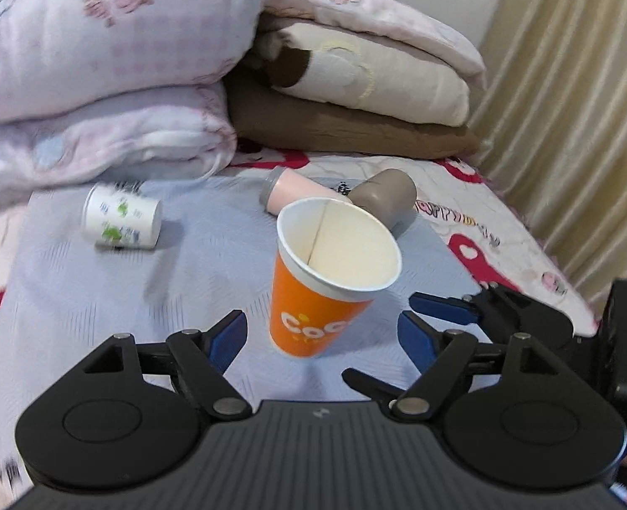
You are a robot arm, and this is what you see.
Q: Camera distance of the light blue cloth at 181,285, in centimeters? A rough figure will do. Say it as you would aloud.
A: Thirty centimetres.
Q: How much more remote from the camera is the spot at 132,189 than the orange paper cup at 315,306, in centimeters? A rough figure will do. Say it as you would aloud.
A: Sixteen centimetres.
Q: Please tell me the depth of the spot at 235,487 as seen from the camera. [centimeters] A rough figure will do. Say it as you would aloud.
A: Four centimetres.
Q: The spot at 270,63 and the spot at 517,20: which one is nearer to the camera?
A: The spot at 270,63.
